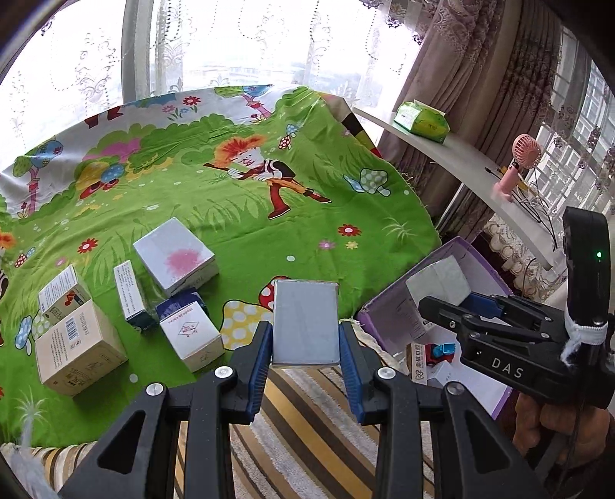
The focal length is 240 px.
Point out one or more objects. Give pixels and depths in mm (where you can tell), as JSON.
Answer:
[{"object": "purple box", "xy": [399, 295]}, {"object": "grey-white box", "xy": [305, 322], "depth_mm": 109}, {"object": "green tissue pack", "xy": [423, 119], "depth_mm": 472}, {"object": "pink fan", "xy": [518, 164]}, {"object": "green cartoon cloth", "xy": [250, 214], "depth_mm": 333}, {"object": "white shelf", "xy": [461, 161], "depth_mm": 479}]

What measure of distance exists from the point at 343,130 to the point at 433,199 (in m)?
1.014

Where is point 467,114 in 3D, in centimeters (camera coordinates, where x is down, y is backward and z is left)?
(-72.3, -75.3, -78.8)

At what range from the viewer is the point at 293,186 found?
40.0cm

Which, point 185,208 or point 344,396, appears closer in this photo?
point 344,396

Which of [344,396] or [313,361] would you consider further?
[344,396]

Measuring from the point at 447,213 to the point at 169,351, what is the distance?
931mm

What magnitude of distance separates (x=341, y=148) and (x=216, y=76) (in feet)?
1.360

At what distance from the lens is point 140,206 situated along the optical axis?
31.1 centimetres

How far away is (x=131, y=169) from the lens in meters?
0.365

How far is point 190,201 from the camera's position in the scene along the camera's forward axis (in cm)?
33.5

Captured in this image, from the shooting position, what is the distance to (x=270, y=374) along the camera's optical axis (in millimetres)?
169

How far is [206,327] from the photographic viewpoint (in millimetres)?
180

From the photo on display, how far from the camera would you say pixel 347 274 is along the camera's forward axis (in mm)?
287

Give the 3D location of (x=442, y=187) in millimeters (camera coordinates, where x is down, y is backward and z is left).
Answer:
(-431, -1092, -766)

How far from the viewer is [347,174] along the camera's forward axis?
1.366 ft

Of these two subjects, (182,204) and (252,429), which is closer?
(252,429)

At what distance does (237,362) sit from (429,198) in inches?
54.60
